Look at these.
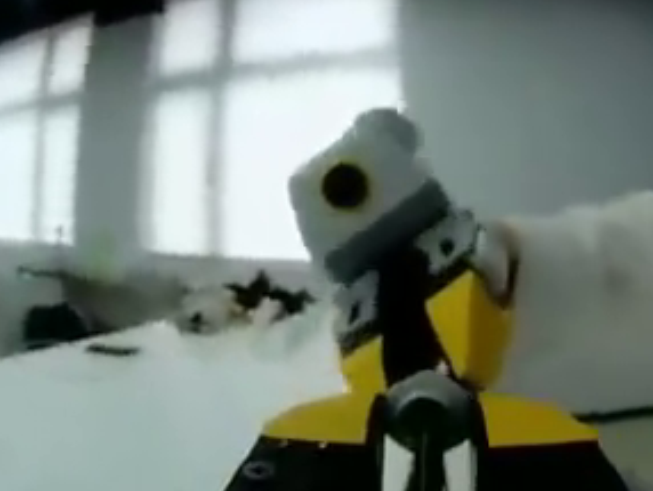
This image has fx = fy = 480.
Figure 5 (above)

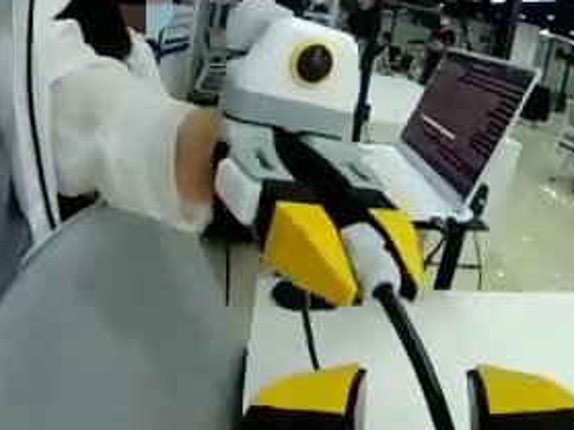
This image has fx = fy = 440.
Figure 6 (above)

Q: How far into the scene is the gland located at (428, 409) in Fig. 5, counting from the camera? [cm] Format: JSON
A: {"value_cm": 11}
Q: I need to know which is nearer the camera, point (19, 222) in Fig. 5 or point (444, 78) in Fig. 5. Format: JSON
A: {"value": "point (444, 78) in Fig. 5"}
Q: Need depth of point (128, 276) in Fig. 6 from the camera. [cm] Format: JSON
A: {"value_cm": 37}
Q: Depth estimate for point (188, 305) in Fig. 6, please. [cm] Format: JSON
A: {"value_cm": 45}
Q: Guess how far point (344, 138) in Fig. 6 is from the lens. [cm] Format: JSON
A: {"value_cm": 27}
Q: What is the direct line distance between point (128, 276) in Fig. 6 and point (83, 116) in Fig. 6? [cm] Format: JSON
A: {"value_cm": 14}
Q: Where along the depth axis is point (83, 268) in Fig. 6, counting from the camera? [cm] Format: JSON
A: {"value_cm": 31}
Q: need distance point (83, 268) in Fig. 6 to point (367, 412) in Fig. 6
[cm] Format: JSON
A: {"value_cm": 33}
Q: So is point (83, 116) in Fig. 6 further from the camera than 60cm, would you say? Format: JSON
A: {"value": false}
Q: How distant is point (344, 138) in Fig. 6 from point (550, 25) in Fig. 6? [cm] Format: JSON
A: {"value_cm": 613}
